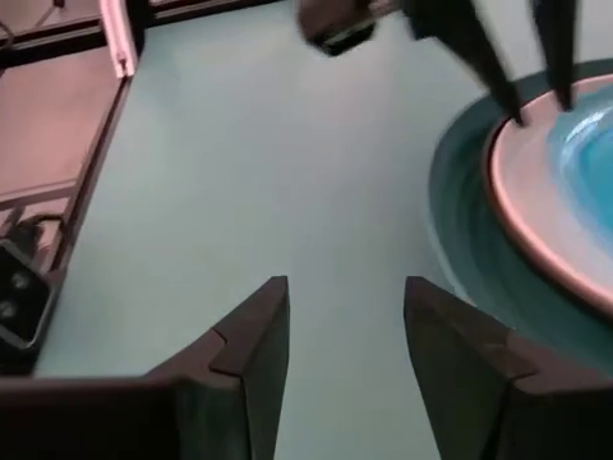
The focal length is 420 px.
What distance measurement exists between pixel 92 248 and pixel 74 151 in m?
0.134

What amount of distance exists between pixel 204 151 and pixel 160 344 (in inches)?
6.44

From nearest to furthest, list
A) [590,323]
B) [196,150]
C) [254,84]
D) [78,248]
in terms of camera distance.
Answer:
[590,323] → [78,248] → [196,150] → [254,84]

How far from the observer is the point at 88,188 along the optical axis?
1.036 ft

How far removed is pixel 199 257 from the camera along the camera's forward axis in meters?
0.249

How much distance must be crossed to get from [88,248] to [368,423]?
8.13 inches

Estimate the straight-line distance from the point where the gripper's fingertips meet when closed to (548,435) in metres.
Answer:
0.060

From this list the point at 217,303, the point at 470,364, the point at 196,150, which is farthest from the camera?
the point at 196,150

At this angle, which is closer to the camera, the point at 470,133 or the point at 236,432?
the point at 236,432

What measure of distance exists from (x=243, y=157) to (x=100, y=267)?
0.124 m

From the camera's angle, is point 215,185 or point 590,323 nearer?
point 590,323

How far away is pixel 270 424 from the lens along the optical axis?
7.8cm

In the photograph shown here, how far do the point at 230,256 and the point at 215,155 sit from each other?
10.5cm

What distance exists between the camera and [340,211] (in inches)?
10.07

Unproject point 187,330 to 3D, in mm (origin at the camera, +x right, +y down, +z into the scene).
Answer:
(-62, 52, 215)

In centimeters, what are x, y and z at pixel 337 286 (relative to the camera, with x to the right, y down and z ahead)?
(1.7, 3.0, 21.8)

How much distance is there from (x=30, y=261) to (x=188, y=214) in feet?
0.305

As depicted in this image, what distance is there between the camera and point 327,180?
0.277 m

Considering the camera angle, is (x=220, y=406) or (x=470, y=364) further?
(x=470, y=364)

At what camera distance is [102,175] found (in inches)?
12.79

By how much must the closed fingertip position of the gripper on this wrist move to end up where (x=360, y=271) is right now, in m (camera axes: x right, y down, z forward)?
(0.018, 0.003, 0.114)

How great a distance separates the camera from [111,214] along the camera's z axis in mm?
290

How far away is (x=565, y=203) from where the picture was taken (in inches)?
7.57

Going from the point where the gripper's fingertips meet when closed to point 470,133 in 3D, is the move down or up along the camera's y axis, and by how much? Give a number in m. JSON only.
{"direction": "up", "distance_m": 0.072}

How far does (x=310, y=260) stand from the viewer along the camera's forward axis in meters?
0.233

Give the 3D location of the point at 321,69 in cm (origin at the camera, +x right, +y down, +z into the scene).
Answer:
(1.4, -14.8, 38.3)

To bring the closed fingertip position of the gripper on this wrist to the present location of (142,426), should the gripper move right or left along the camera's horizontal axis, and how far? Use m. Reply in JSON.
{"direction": "left", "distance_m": 0.025}
